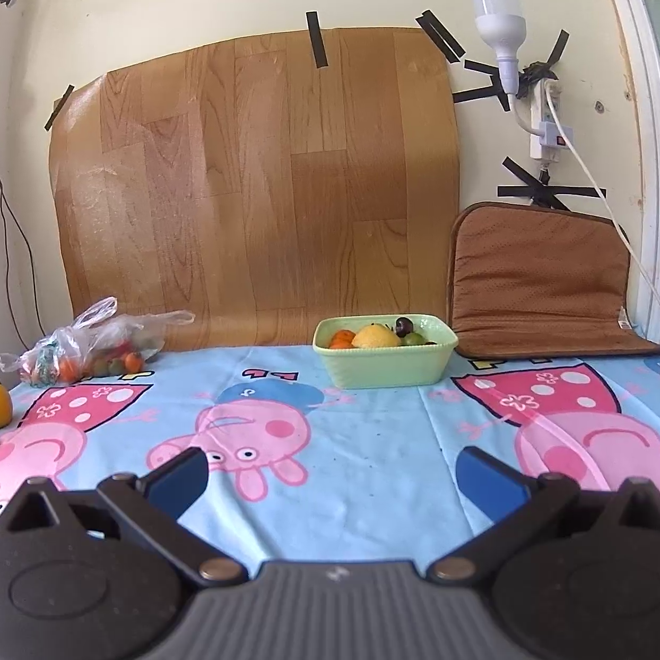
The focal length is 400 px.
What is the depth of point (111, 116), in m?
0.527
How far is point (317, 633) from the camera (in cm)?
4.3
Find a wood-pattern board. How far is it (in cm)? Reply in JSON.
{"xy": [253, 179], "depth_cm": 57.9}
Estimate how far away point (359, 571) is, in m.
0.056
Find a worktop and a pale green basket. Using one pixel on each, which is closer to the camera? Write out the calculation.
Worktop: pixel (381, 471), depth ≈ 31.2 cm
Pale green basket: pixel (385, 361), depth ≈ 43.1 cm
Comparison: 31.2 < 43.1
Answer: worktop
